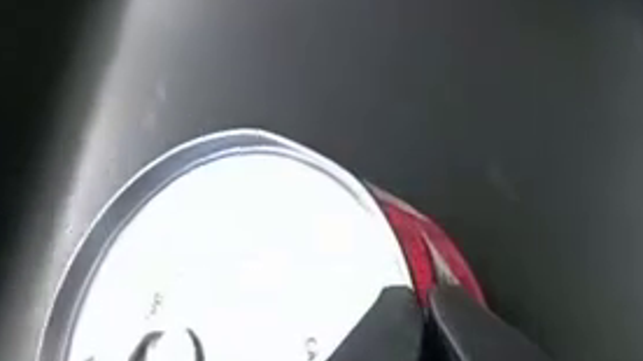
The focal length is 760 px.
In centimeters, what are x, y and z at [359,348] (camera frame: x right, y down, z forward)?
(0.4, 1.8, 8.2)

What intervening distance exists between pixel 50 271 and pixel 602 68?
162 millimetres

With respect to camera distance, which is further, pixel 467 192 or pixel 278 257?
pixel 467 192

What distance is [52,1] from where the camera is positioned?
0.876 feet

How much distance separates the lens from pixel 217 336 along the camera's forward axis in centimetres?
12.9

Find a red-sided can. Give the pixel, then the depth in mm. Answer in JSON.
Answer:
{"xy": [229, 338], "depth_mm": 127}

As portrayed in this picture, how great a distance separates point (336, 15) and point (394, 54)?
0.024 metres

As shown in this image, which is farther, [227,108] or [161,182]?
[227,108]

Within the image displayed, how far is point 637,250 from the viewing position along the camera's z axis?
0.508ft

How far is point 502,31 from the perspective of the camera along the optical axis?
0.612 ft

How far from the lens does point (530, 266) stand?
16.3cm

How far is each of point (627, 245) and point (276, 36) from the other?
4.46 inches

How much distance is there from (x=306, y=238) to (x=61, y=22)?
17.4 cm

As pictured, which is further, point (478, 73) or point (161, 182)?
point (478, 73)

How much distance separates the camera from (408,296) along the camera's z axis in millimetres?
100

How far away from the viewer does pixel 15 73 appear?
26.2cm

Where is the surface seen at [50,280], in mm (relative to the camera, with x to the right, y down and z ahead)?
(-79, 29, 223)

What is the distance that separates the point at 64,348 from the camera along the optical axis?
149 millimetres
